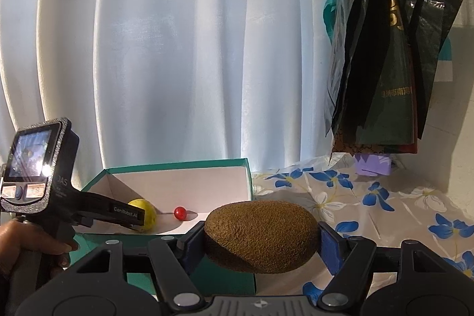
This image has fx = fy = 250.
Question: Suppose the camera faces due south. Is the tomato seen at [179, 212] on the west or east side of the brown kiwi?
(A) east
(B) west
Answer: A

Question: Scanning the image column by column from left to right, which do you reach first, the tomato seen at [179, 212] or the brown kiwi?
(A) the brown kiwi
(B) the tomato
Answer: B

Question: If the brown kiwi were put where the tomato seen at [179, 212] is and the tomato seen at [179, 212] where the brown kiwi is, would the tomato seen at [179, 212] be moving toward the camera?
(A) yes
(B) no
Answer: A

